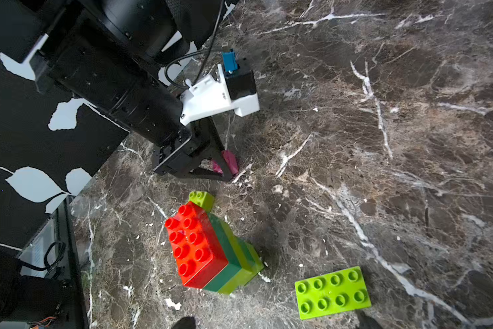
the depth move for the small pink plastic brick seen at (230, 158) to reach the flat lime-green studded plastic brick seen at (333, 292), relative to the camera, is closer
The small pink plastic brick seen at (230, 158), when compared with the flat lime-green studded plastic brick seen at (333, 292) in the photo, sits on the left.
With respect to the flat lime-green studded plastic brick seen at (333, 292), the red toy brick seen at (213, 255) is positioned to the left in the frame.
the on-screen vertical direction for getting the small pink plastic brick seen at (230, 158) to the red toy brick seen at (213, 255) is down
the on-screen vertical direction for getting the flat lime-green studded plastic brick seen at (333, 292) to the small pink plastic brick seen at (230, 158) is up
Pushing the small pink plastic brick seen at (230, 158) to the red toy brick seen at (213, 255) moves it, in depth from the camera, closer
